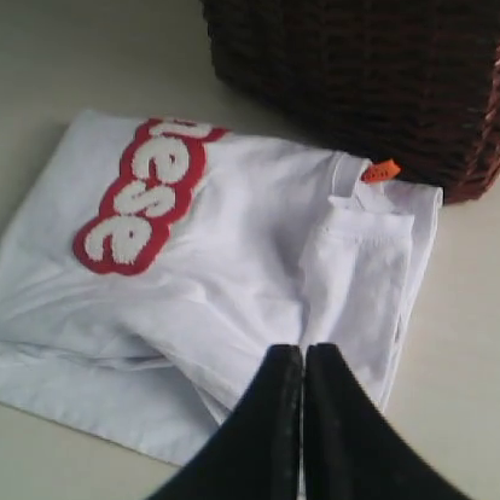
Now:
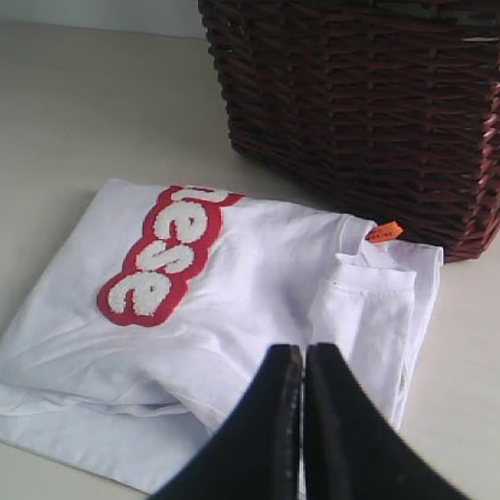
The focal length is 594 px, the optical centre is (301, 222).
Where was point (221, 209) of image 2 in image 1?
[204, 146]
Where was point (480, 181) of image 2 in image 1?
[486, 116]
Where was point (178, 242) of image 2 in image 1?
[158, 182]
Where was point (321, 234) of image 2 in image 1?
[313, 174]
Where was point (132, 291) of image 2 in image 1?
[110, 237]
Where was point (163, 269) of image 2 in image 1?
[143, 213]
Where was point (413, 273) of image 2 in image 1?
[411, 217]
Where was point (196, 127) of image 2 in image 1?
[176, 52]
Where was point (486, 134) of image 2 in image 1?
[497, 63]
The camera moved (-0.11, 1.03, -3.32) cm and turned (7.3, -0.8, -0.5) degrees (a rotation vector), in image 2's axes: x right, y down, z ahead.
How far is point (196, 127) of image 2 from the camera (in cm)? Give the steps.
Same point in image 1: (176, 52)
Lens distortion: small
Corrected for the turn = (176, 52) rotated by (-7.3, 0.8, 0.5) degrees = (189, 131)
Parallax in x = 189 − 196 = -7 px, too small to triangulate
Estimated depth ≈ 63.4 cm
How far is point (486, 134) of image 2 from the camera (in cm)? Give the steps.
Same point in image 1: (497, 63)
Lens distortion: small
Corrected for the turn = (497, 63) rotated by (-7.3, 0.8, 0.5) degrees = (502, 143)
Parallax in x = 502 − 486 = 16 px
Pixels from centre = 502 − 301 = 201 px
Depth = (focal length × move right − pixels from centre × move ahead) / parallax = (594 × (-0.11) − 201 × (-3.32)) / 16 = (-65.34 − (-667.32)) / 16 = 601.98 / 16 = 37.6 cm
